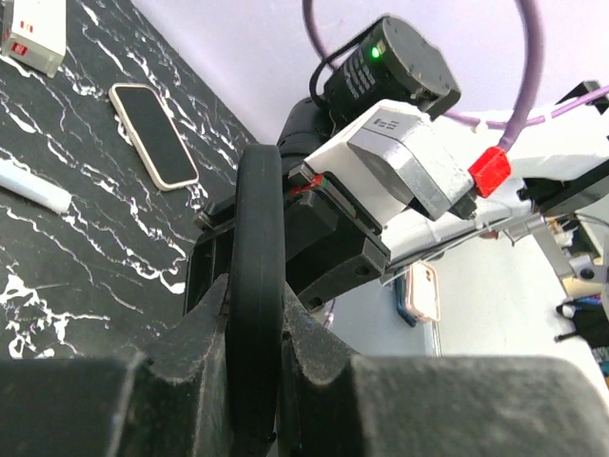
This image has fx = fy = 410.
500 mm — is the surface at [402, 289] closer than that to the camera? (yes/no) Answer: No.
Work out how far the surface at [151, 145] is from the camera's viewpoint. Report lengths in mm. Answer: It's 508 mm away.
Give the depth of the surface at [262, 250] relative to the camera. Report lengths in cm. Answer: I'd estimate 9.3 cm.
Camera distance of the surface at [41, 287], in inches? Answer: 13.1 in.
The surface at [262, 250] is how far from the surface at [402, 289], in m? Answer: approx 0.897 m
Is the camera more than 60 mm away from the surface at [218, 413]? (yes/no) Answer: Yes.
